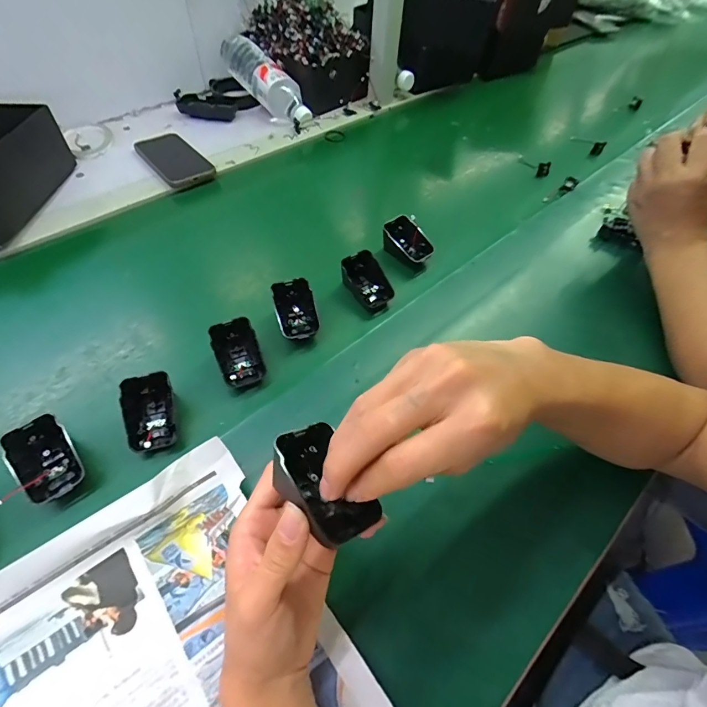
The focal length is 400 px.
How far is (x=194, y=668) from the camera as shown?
10.87 inches

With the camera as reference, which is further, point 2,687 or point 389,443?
point 2,687

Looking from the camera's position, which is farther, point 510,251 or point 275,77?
point 275,77

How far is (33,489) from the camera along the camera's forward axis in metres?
0.33

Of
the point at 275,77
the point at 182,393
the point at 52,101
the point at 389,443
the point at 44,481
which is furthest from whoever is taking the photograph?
the point at 52,101

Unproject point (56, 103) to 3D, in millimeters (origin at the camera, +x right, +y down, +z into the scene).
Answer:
(-598, -505, 798)

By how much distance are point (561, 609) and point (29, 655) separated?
393 mm

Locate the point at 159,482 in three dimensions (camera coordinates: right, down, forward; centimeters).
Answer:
(-15.7, 10.4, 31.9)

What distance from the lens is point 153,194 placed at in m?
0.59

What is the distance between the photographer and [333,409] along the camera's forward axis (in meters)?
0.41

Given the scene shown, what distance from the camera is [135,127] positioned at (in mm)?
724

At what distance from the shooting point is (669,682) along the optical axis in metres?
0.34

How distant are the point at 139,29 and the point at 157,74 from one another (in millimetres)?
72

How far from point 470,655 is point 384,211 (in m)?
0.91

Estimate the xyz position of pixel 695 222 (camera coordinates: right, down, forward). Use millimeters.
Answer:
(391, -150, 453)

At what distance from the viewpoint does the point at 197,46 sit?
757mm

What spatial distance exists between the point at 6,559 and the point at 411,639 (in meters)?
0.32

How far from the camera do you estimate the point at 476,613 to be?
310mm

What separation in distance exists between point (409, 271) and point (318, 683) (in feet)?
1.42

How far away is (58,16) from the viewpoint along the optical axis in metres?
0.71

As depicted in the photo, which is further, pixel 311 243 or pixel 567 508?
pixel 311 243

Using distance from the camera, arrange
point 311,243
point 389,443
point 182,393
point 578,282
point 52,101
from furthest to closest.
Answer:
point 311,243, point 52,101, point 578,282, point 182,393, point 389,443

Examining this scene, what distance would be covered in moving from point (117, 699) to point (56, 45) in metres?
1.01
